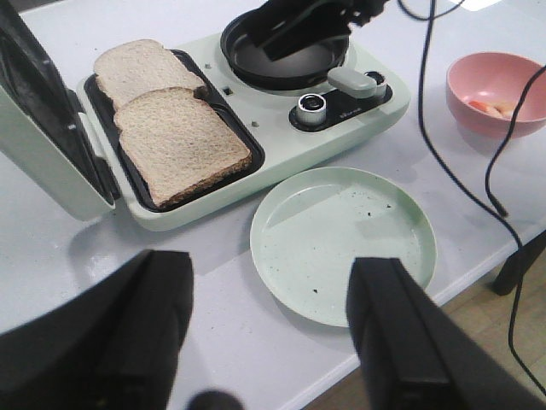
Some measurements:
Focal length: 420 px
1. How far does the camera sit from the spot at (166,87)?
~47.3 cm.
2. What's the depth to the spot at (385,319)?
~8.9 cm.
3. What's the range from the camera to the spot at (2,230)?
~46.4 cm.
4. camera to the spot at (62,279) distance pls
~42.5 cm.
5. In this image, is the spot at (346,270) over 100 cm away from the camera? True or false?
False.
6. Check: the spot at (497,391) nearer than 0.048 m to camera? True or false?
False.
